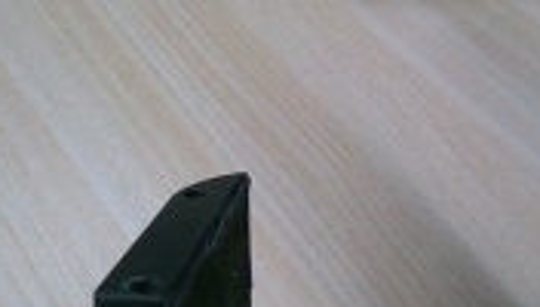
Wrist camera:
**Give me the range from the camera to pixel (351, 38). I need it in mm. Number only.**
172

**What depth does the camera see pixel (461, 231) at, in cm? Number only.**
14.8

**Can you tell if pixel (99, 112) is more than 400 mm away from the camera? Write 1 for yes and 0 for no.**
0

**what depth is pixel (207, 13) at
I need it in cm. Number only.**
18.7

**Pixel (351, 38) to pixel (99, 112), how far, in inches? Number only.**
2.7

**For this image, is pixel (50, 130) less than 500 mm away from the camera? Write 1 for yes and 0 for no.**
1

